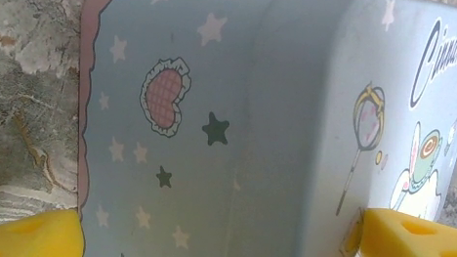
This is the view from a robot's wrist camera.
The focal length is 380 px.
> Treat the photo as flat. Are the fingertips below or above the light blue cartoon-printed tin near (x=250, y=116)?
below
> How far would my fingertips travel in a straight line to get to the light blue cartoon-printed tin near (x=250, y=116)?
3.9 cm
